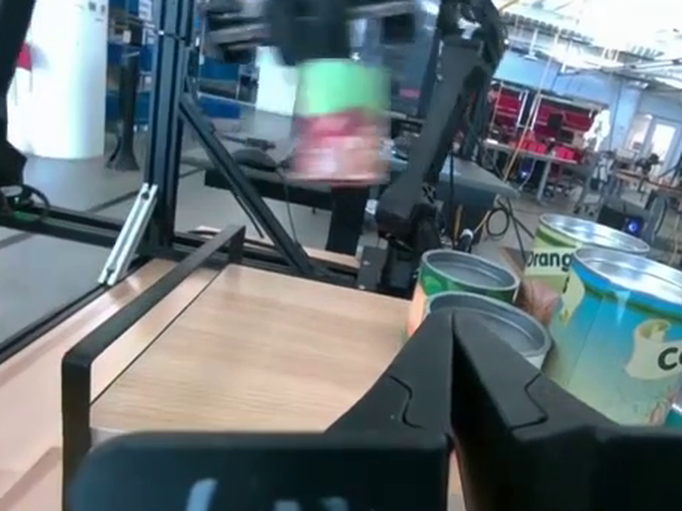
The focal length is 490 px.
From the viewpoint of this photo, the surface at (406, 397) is 0.2 ft away.
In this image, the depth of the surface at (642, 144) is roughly 13.1 ft.
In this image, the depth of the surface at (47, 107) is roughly 12.3 ft.
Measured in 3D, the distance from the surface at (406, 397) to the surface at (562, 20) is 15.7 ft.
